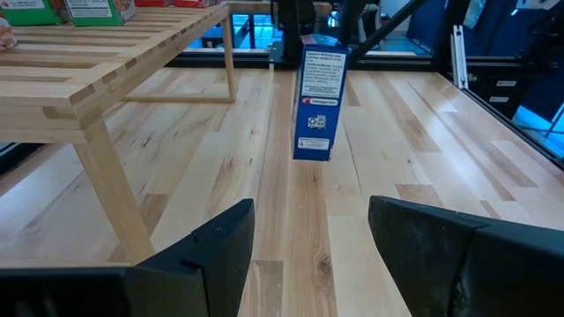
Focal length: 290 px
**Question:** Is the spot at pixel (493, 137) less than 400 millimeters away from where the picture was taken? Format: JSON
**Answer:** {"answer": false}

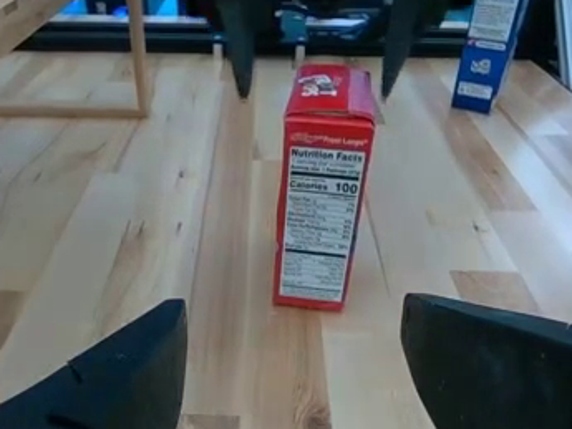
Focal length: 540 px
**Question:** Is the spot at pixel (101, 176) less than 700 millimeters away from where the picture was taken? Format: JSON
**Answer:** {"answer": true}

